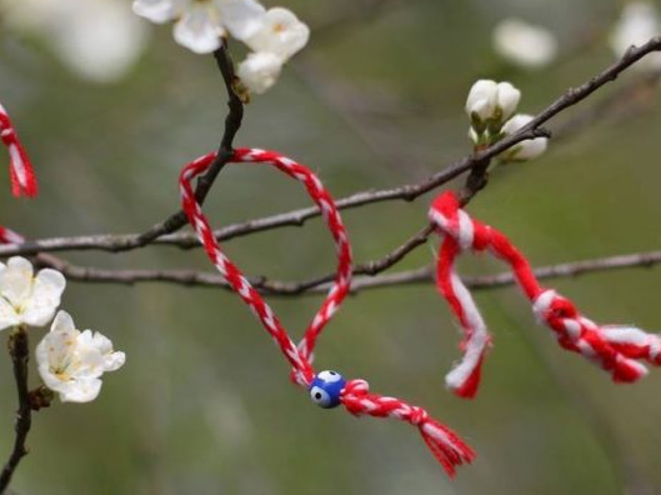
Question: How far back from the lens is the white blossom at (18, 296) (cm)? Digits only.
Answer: 34.0

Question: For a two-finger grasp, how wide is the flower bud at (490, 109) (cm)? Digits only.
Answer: 0.9

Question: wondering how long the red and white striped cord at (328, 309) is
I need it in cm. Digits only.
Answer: 8.2

